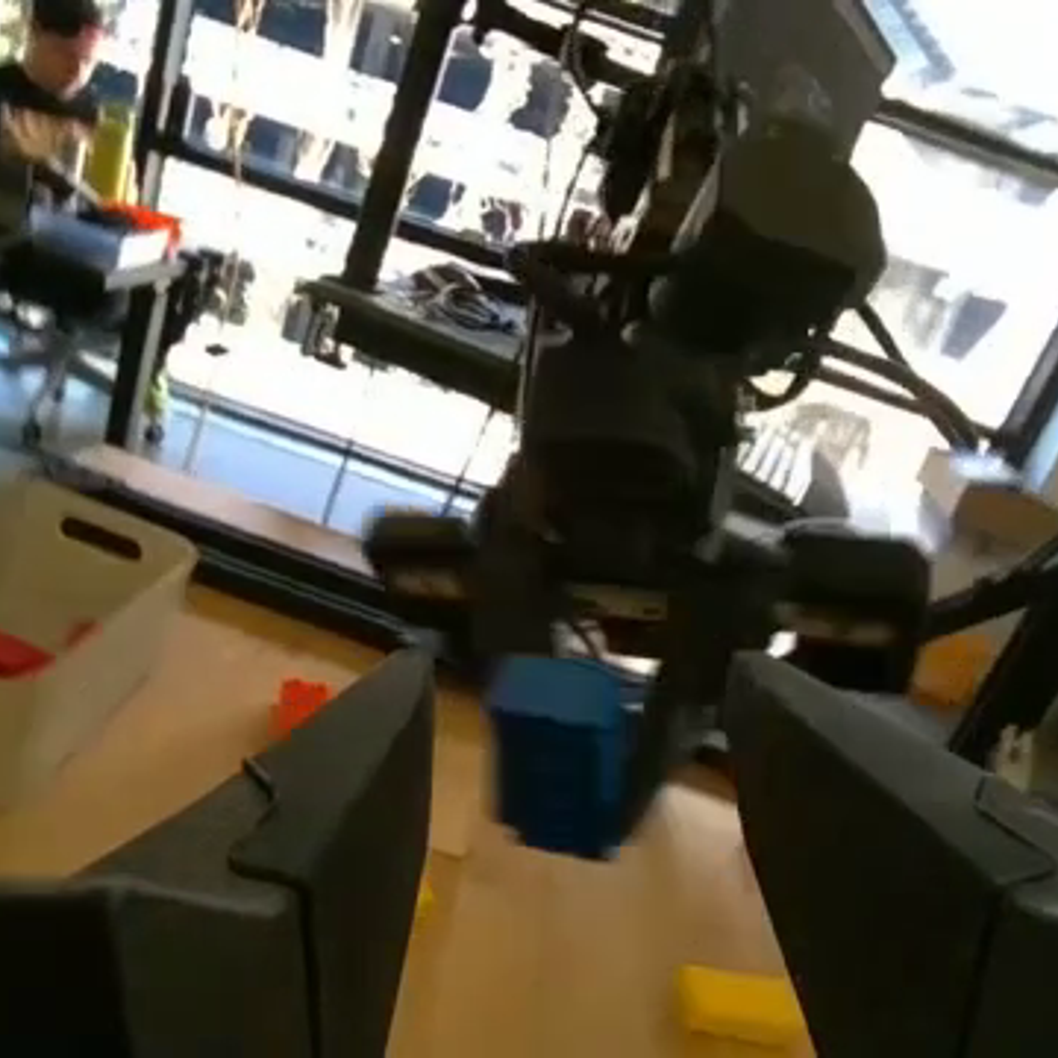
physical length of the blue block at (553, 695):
57 millimetres
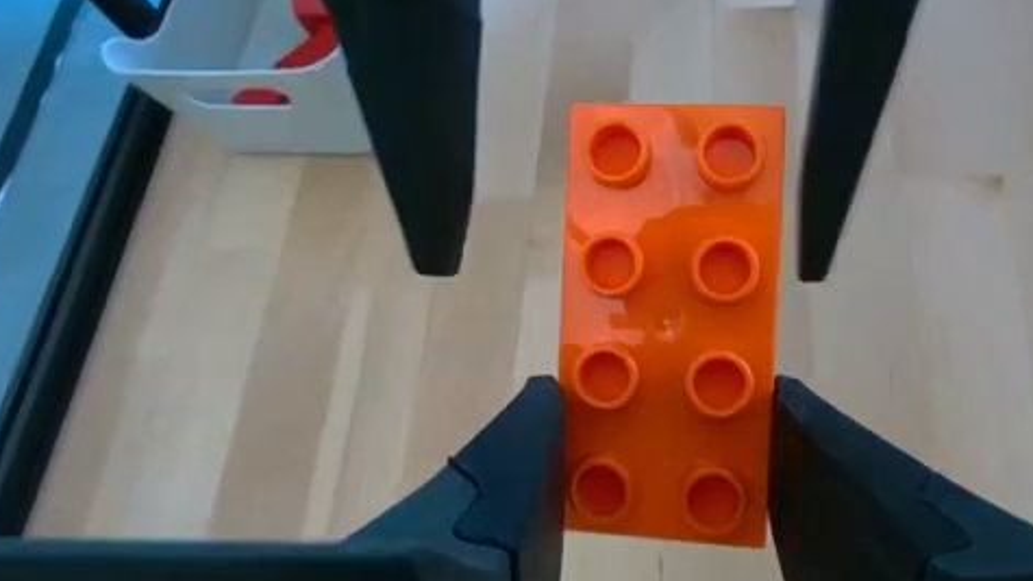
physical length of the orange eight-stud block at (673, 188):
67 millimetres
